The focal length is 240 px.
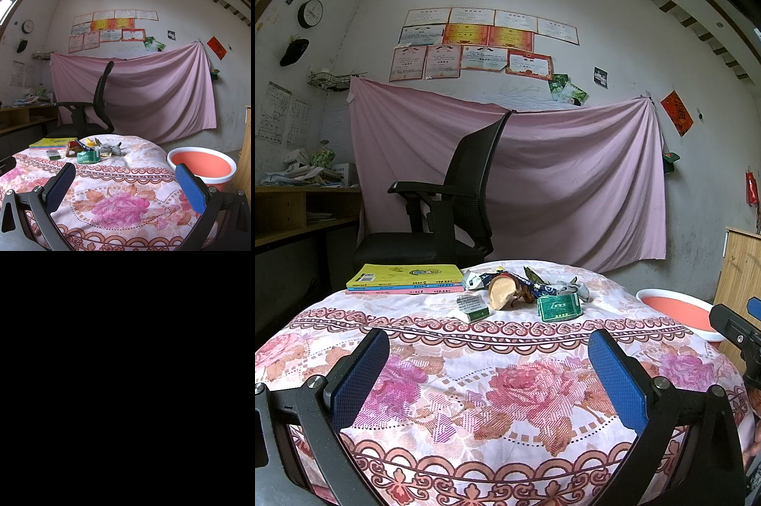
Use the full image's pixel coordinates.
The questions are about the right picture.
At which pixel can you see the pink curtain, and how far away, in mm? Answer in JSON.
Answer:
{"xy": [562, 186], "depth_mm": 1234}

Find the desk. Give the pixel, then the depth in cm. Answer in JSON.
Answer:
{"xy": [484, 373], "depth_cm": 18.9}

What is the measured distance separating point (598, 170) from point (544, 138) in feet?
1.191

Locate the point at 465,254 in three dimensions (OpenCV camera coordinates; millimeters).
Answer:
(-130, 3, 730)

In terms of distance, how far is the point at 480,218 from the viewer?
773 millimetres

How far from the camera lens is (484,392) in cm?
16.5

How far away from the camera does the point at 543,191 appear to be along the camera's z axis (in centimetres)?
121.6

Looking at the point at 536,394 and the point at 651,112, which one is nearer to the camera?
the point at 536,394

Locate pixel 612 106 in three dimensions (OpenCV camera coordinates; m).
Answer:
(0.684, -0.929, 1.210)

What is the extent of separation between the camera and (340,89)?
885 millimetres

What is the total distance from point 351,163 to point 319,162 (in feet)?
0.583

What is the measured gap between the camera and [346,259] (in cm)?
110.3

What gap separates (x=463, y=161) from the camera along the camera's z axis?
0.898m

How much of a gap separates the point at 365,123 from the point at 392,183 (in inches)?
14.43

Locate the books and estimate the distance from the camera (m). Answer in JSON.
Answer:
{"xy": [407, 278], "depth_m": 0.388}

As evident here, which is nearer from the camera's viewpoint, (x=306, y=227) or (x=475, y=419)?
(x=475, y=419)

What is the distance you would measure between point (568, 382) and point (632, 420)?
5.18 inches

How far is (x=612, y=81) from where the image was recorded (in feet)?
3.963

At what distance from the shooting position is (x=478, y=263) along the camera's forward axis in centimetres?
77.2
